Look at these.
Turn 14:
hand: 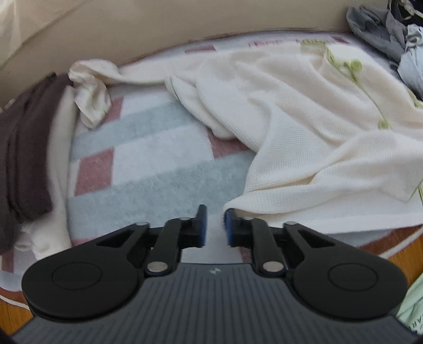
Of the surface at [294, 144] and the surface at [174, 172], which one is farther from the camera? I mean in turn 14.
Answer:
Farther: the surface at [174, 172]
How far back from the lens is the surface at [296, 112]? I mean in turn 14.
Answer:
209 millimetres or so.
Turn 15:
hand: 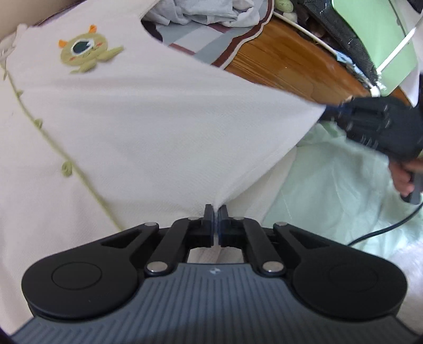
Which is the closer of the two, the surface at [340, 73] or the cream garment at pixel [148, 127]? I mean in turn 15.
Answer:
The cream garment at pixel [148, 127], by the look of it.
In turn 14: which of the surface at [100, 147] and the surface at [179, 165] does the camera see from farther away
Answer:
The surface at [100, 147] is the farther one.
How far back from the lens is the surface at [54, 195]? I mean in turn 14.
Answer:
Around 187 millimetres.
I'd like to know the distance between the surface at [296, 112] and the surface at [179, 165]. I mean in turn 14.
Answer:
Roughly 151 millimetres in a straight line.
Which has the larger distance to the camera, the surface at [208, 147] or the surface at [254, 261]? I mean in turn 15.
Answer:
The surface at [208, 147] is more distant.
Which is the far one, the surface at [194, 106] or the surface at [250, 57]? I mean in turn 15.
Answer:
The surface at [250, 57], it's more distant.
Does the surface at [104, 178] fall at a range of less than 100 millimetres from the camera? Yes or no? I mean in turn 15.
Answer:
no
